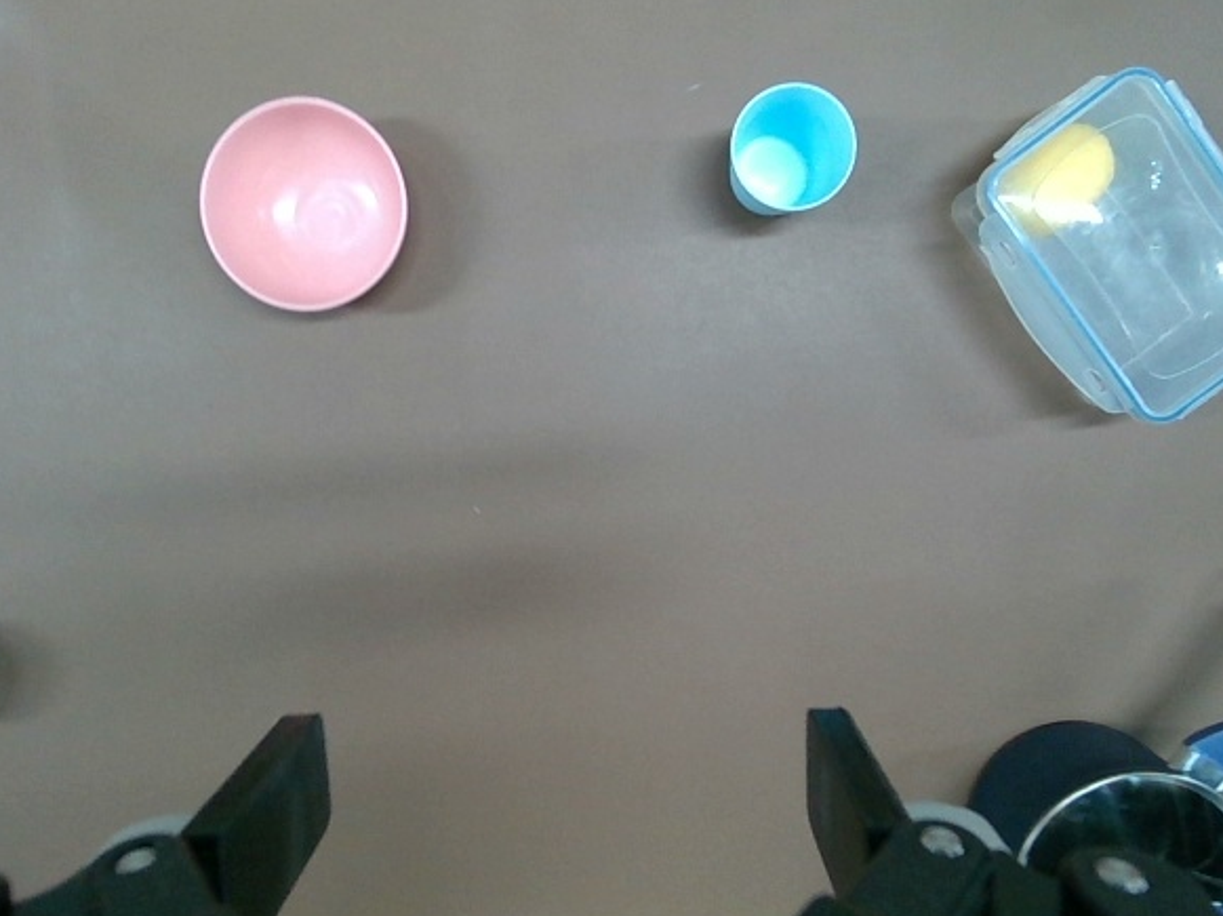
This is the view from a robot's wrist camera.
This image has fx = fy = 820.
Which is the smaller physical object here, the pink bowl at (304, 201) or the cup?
cup
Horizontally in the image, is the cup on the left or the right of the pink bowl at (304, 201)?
right
